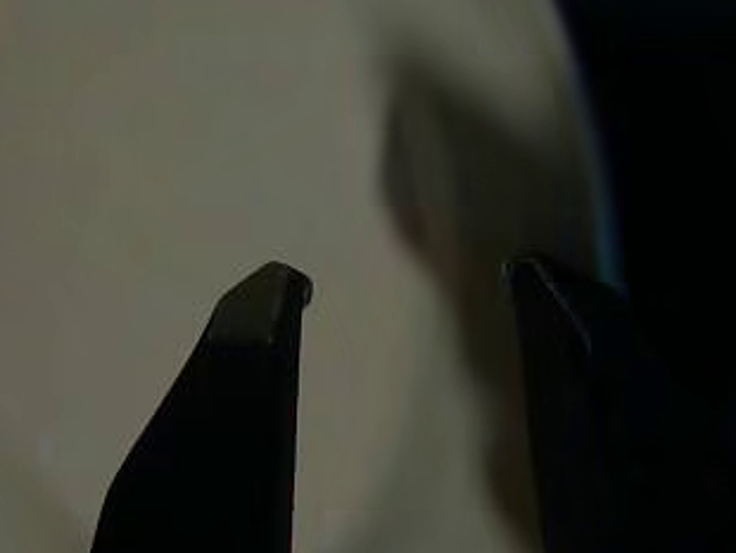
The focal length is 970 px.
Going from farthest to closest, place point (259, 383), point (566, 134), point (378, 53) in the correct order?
point (378, 53), point (566, 134), point (259, 383)

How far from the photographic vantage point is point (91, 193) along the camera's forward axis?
0.621 feet

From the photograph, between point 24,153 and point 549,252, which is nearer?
point 549,252

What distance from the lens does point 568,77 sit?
4.05 inches

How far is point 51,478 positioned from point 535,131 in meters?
0.146

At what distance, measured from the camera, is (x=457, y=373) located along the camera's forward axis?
0.130m

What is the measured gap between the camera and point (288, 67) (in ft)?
0.488

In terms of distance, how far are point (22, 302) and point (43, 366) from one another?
0.049ft

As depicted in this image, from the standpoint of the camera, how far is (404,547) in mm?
140

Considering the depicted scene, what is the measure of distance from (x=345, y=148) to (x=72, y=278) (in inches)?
3.20

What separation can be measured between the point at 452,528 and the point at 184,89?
0.282 feet

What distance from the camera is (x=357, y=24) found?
0.135 meters

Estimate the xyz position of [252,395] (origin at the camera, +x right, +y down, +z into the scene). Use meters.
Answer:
(-0.010, 0.010, 0.081)

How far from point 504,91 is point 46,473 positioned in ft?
0.477

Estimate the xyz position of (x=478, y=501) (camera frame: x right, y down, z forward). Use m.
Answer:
(0.014, 0.028, 0.128)

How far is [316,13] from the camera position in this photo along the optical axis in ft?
0.464

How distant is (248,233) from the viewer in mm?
161

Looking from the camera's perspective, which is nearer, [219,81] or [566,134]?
[566,134]

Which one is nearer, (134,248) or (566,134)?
(566,134)

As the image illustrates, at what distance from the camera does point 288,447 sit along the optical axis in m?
0.083

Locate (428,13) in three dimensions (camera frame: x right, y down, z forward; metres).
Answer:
(0.008, -0.034, 0.122)

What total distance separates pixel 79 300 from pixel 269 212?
6.1 centimetres

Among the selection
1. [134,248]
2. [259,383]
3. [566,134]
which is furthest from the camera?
[134,248]
